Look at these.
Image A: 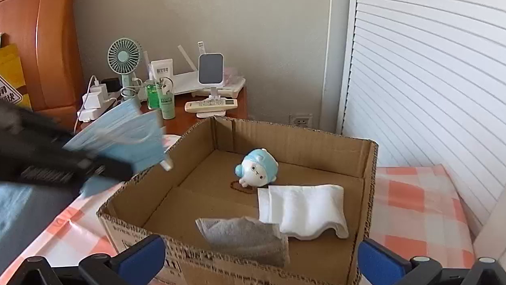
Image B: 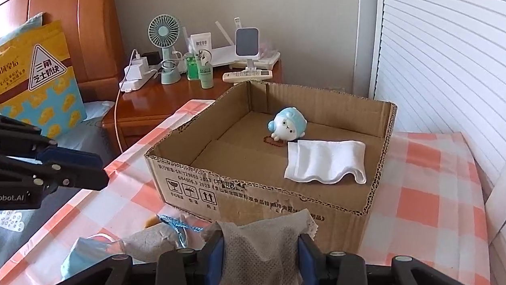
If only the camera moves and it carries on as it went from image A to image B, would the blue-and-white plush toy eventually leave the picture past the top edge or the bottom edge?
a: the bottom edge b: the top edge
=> b
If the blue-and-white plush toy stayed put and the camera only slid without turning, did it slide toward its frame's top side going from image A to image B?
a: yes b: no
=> b
